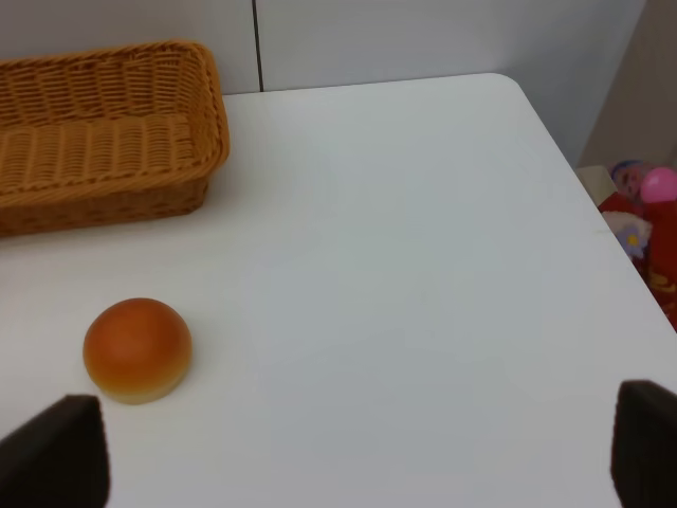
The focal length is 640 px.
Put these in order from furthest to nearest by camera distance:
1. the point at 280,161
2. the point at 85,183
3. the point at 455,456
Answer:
the point at 280,161 > the point at 85,183 > the point at 455,456

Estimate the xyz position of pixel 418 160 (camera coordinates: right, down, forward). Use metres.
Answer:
(0.077, -0.093, 0.603)

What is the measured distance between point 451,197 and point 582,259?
0.400 feet

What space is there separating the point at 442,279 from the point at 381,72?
0.945ft

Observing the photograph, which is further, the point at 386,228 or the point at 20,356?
the point at 386,228

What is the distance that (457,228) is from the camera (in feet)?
1.77

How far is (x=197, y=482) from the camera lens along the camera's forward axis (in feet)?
1.27

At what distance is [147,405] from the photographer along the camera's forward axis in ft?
1.38

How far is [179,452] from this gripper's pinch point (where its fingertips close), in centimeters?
31.1

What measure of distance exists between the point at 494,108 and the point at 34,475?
2.074ft

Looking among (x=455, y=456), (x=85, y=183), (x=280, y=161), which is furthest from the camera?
(x=280, y=161)

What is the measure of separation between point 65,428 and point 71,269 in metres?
0.43

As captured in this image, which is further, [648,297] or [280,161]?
[280,161]

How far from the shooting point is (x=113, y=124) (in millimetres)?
624

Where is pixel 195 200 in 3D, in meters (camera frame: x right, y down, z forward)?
(-0.119, -0.048, 0.536)

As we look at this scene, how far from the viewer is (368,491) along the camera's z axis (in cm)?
38.2

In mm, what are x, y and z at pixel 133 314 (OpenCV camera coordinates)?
(-128, 36, 404)

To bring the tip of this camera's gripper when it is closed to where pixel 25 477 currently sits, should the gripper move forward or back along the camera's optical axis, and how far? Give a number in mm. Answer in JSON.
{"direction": "back", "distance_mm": 27}

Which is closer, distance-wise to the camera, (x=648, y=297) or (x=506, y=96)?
(x=648, y=297)

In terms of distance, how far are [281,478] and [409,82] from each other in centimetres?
46.3

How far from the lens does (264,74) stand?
0.66m

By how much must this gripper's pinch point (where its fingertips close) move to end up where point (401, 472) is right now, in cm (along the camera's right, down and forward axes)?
(3.4, 10.0, 27.0)

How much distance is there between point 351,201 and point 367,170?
4.5 cm

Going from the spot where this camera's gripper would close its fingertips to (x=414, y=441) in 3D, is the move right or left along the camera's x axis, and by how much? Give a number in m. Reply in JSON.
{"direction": "right", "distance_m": 0.044}

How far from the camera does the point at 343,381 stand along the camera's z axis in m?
0.43

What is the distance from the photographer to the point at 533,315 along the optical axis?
0.47 m

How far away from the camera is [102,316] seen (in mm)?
410
